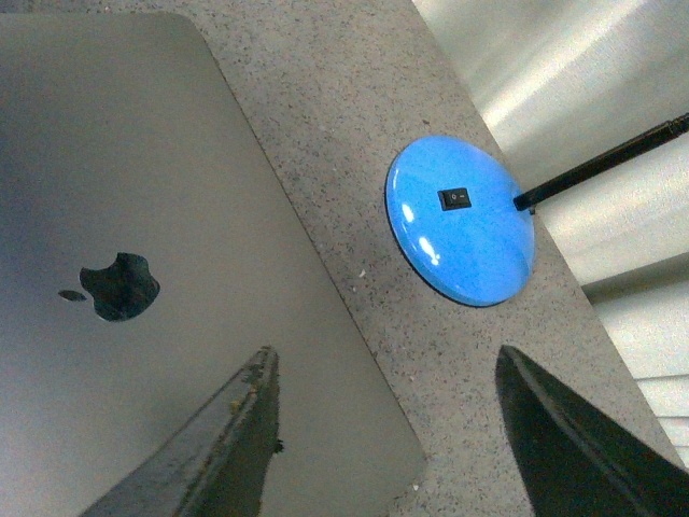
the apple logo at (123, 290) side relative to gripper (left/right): Left
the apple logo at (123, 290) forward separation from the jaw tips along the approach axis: 8.7 cm
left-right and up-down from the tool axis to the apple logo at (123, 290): Left by 11.0 cm, down by 3.9 cm
